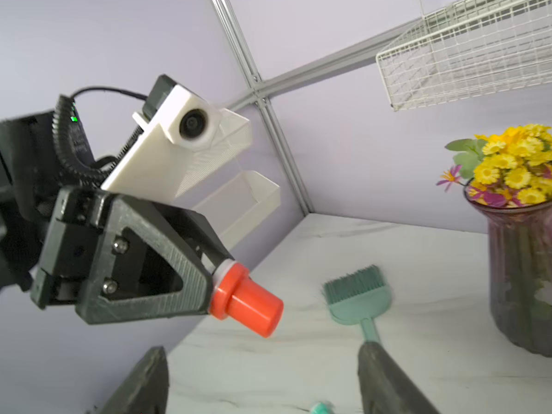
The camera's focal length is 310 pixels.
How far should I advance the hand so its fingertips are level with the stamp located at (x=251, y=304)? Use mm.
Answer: Around 41 millimetres to go.
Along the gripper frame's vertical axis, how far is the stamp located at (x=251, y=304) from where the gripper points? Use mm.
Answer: Move 21 millimetres down.
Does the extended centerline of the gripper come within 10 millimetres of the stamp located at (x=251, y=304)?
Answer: no
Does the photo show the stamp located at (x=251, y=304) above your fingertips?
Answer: Yes.
